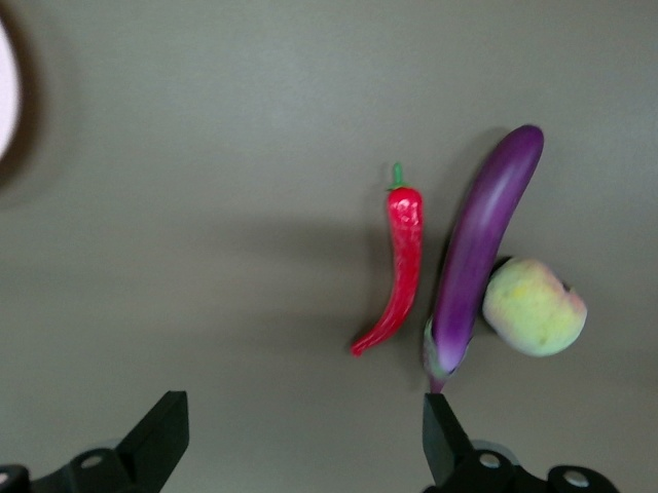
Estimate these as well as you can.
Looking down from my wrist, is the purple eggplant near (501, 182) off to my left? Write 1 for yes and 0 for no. 0
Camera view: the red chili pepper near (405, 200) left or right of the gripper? Easy: right.
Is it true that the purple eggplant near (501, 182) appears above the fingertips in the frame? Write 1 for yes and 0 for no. 1.
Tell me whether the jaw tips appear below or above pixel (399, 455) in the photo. The jaw tips appear above pixel (399, 455) in the photo.
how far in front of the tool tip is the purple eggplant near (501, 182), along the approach About 15.4 cm along the axis.
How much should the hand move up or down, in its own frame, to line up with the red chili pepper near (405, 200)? Go 8.9 cm up.
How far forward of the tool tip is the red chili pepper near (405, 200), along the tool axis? That'd be 16.5 cm.
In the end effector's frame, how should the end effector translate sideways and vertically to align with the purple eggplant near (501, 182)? Shift 14.1 cm right and 10.3 cm up.
